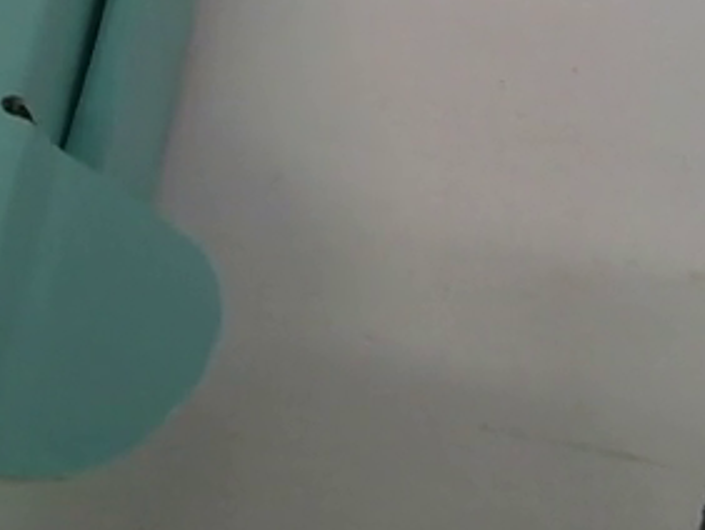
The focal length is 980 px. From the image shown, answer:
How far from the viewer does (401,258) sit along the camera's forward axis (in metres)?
0.17

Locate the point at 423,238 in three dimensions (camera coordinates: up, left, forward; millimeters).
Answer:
(5, -12, 171)

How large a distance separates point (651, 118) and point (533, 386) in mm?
57

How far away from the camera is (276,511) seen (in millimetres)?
153

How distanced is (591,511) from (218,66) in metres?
0.10

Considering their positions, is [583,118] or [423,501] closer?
[423,501]

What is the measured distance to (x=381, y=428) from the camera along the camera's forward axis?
15.9 centimetres

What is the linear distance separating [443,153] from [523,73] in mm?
24

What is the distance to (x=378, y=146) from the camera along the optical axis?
17.6 cm

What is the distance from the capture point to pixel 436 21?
7.33 inches

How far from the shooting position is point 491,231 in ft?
0.56

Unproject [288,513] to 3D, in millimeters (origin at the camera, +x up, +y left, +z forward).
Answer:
(-37, 10, 153)

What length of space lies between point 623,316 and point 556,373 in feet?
0.05

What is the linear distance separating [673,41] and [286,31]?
2.98 inches

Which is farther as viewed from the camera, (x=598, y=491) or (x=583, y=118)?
(x=583, y=118)

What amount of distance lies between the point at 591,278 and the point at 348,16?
0.217 ft

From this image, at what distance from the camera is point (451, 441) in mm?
159

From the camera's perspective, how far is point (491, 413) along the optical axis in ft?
0.53

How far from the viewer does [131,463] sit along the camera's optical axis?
0.502 feet

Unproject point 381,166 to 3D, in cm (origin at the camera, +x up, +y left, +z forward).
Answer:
(1.8, -0.5, 17.5)
